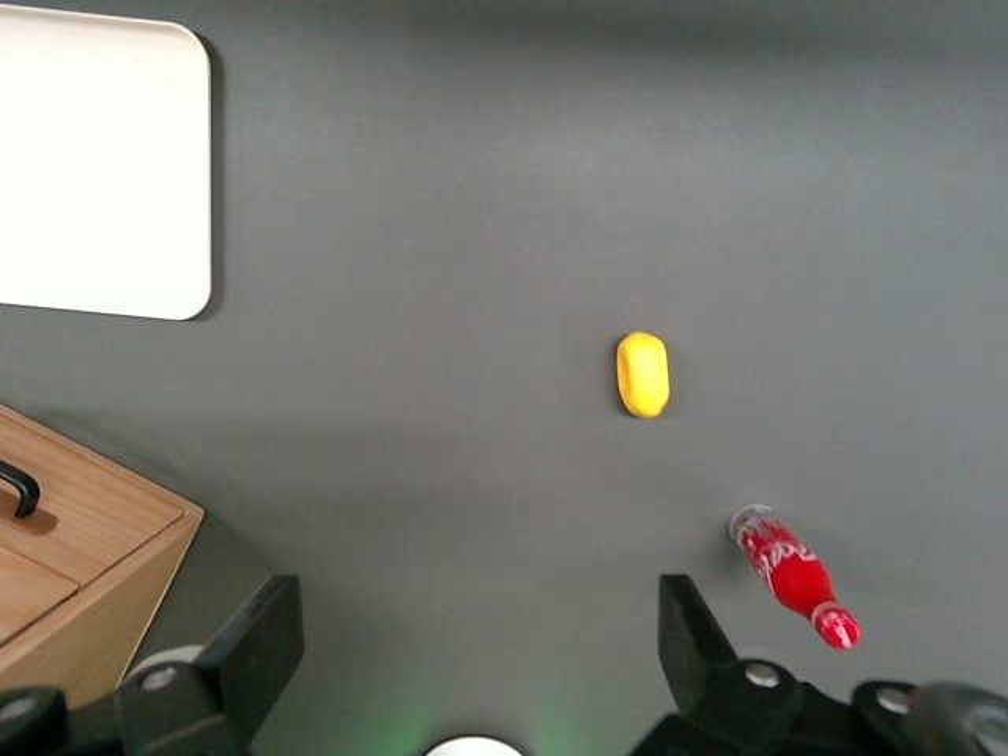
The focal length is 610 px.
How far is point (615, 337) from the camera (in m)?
0.598
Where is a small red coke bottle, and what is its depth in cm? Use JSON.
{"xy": [789, 567], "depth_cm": 52.1}
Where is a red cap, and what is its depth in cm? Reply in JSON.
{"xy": [835, 622], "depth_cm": 46.0}
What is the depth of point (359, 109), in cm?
55.6
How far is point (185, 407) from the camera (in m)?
0.614
